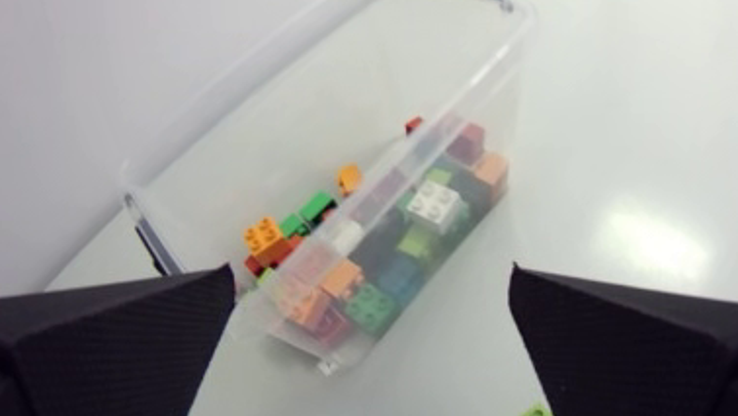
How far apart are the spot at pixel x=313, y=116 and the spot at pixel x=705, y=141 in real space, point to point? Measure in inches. approximately 15.6 in
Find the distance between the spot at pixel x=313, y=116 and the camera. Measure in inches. approximately 15.1 in
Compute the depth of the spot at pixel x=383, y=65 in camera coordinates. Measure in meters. approximately 0.413 m
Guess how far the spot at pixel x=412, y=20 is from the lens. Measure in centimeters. approximately 35.1 cm
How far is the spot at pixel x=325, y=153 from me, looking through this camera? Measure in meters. approximately 0.409 m
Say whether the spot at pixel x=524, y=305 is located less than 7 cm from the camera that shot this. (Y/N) N
